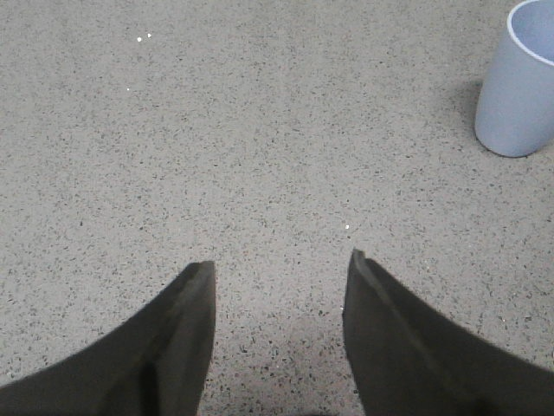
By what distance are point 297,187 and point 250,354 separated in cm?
13.4

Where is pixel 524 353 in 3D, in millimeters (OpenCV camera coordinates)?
(158, 106, 275)

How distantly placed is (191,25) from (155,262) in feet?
0.921

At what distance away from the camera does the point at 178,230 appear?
0.332 meters

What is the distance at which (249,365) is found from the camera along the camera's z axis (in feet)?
0.909

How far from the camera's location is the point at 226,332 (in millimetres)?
289

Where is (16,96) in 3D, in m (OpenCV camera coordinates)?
(-0.257, -0.090, 0.421)

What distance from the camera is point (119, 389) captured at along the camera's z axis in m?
0.064

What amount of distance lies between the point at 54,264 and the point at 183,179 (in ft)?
0.378

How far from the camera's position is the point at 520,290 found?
297mm

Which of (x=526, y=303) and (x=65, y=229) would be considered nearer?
(x=526, y=303)

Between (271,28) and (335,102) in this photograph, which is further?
(271,28)

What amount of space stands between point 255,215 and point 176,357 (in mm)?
252

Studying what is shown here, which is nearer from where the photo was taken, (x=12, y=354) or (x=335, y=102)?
(x=12, y=354)

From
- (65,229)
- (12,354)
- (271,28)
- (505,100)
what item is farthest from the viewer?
(271,28)

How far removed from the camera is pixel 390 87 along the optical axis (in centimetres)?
40.8

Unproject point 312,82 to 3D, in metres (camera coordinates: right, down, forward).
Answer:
(0.034, -0.104, 0.416)

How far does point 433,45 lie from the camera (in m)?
0.439

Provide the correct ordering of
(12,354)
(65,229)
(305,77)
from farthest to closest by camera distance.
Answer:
1. (305,77)
2. (65,229)
3. (12,354)

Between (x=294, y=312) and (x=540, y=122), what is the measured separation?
224 mm

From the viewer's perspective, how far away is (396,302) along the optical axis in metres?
0.090

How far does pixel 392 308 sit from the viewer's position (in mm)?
88

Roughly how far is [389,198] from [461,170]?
68 mm
